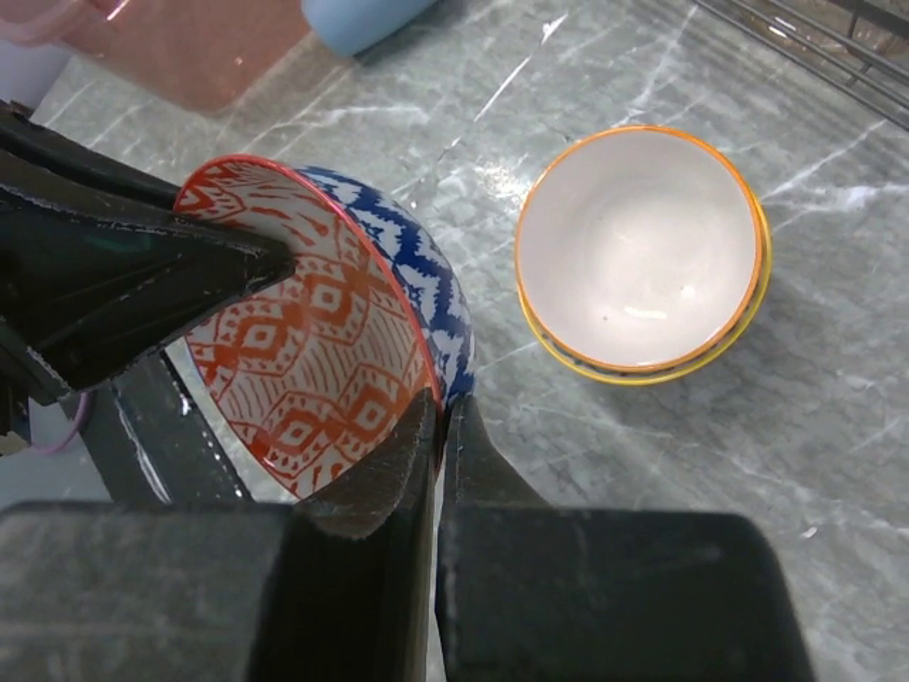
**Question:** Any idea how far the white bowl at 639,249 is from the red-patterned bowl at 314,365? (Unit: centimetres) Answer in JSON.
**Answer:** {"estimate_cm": 17.1}

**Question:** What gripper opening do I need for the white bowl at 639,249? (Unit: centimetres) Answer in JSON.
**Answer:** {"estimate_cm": 11.0}

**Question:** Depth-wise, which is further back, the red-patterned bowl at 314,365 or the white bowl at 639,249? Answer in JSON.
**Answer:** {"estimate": "white bowl"}

